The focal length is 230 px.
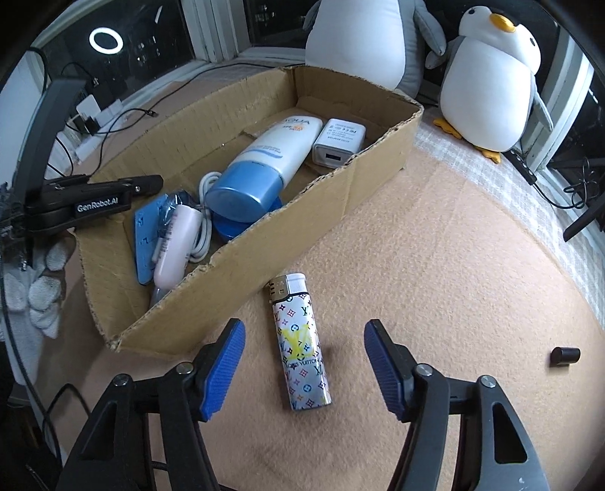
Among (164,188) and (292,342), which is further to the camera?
(164,188)

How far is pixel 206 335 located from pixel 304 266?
80mm

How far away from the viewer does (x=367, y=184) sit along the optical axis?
150 millimetres

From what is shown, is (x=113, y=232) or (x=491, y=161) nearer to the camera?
(x=113, y=232)

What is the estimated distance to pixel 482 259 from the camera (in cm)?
15.2

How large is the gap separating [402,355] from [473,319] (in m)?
0.101

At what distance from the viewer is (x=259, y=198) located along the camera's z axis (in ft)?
0.420

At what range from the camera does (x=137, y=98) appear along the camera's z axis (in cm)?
33.9

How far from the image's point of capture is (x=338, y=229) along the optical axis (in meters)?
0.169

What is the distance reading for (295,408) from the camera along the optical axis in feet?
0.366

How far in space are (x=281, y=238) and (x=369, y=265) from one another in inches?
2.78

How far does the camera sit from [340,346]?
134 mm

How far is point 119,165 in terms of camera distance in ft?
0.492

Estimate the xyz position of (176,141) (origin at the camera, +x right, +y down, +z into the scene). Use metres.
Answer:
(-0.124, -0.118, 0.180)

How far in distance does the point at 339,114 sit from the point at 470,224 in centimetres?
17.1

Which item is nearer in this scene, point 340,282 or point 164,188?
point 340,282

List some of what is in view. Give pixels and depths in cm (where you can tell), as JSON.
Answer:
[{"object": "white charger", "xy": [338, 143], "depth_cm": 16.5}, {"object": "cardboard box", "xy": [265, 242], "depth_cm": 10.6}, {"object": "pink bottle", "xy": [176, 245], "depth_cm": 13.0}, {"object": "small black cylinder", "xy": [565, 356]}, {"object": "patterned silver lighter", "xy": [300, 346], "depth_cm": 12.6}]

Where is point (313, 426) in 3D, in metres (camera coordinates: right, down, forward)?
(0.006, 0.097, 0.114)
